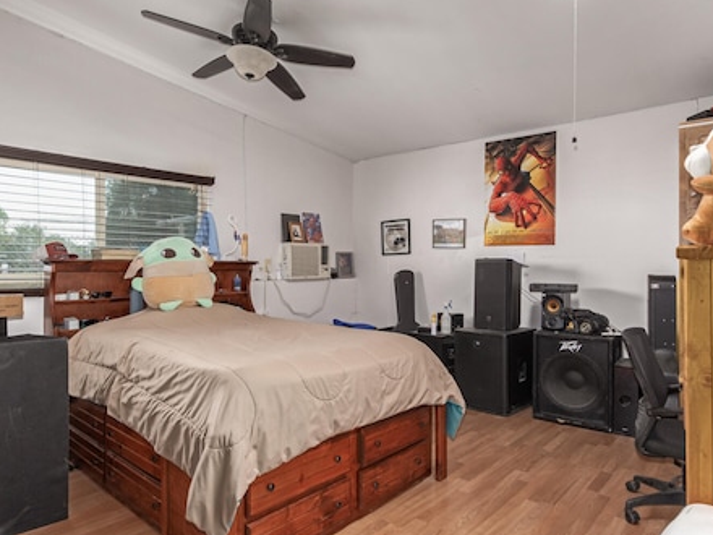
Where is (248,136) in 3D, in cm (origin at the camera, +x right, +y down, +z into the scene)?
(-103, -124, 461)

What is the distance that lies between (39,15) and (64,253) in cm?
168

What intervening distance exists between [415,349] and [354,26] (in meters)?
2.06

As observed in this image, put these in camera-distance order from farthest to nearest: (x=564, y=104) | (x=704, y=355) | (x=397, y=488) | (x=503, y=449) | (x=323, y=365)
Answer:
(x=564, y=104)
(x=503, y=449)
(x=397, y=488)
(x=323, y=365)
(x=704, y=355)

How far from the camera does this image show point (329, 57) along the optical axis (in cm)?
276

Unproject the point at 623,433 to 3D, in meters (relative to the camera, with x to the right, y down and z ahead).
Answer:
(1.90, 1.18, 3.54)

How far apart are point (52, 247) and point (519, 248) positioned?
12.3ft

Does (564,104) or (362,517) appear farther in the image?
(564,104)

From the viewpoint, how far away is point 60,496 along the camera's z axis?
7.60ft

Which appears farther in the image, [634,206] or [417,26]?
[634,206]

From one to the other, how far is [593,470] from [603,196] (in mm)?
2171

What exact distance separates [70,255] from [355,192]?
3.16m

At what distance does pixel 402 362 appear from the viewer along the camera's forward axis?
8.40ft

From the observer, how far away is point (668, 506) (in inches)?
96.3

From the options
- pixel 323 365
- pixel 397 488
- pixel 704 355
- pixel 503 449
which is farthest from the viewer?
pixel 503 449

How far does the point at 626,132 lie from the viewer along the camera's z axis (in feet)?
12.8

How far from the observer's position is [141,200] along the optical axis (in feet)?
12.8

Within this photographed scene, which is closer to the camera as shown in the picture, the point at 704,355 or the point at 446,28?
the point at 704,355

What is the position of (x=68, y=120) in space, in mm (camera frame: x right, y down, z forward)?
(-2098, -1071, 3506)

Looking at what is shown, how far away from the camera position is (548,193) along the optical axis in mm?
4285

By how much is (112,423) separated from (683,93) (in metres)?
4.25

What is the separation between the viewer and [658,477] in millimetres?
2852

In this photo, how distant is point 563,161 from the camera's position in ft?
13.8
